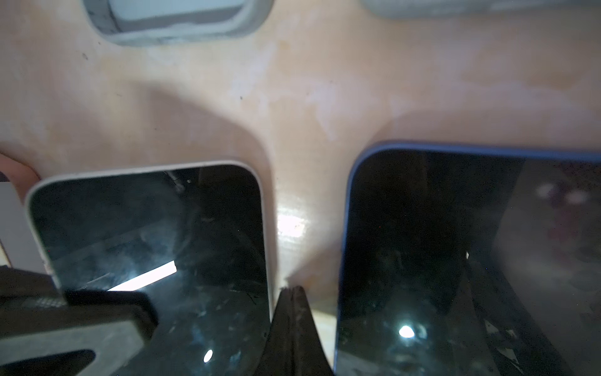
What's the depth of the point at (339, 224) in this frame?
7.9 cm
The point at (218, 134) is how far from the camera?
8.5 cm
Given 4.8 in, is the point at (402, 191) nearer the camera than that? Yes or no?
yes
